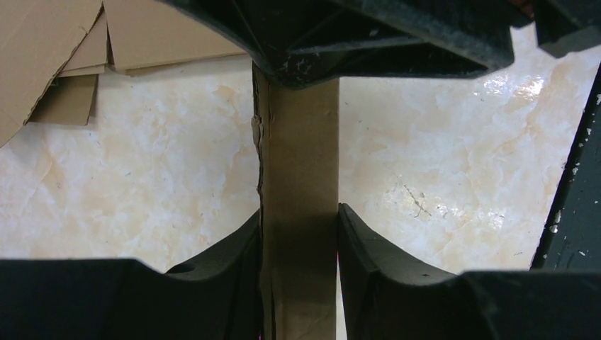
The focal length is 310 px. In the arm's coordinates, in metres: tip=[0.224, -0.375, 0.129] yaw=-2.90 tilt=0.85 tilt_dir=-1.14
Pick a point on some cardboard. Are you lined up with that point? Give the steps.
Cardboard: pixel (295, 120)
Going straight down, the gripper lands at: (305, 209)
Offset right in the picture ≈ 0.002 m
Offset up in the picture ≈ 0.041 m
Picture right, in the arm's axes = (cos(yaw), sin(yaw)) = (cos(-2.90), sin(-2.90)) = (-0.971, -0.239)
Picture up, in the arm's axes = (-sin(yaw), cos(yaw)) = (0.239, -0.971)
Move = offset right × picture right + offset up × picture up = 0.002 × (-0.971, -0.239) + 0.041 × (0.239, -0.971) = (0.008, -0.040) m
Target = tip + move = (0.224, -0.375) + (0.008, -0.040) = (0.232, -0.415) m
Distance to move = √(0.008² + (-0.040)²) = 0.041 m
Lined up (within 0.02 m)? 0.041 ≥ 0.02, so no
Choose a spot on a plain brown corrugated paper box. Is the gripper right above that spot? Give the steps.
Plain brown corrugated paper box: pixel (45, 27)
Going straight down, the gripper lands at: (305, 209)
Offset right in the picture ≈ -0.244 m
Offset up in the picture ≈ 0.136 m
Picture right, in the arm's axes = (cos(yaw), sin(yaw)) = (cos(-2.90), sin(-2.90)) = (-0.971, -0.239)
Picture up, in the arm's axes = (-sin(yaw), cos(yaw)) = (0.239, -0.971)
Move = offset right × picture right + offset up × picture up = -0.244 × (-0.971, -0.239) + 0.136 × (0.239, -0.971) = (0.269, -0.074) m
Target = tip + move = (0.224, -0.375) + (0.269, -0.074) = (0.493, -0.449) m
Distance to move = √(0.269² + (-0.074)²) = 0.279 m
Lined up (within 0.02 m)? 0.279 ≥ 0.02, so no
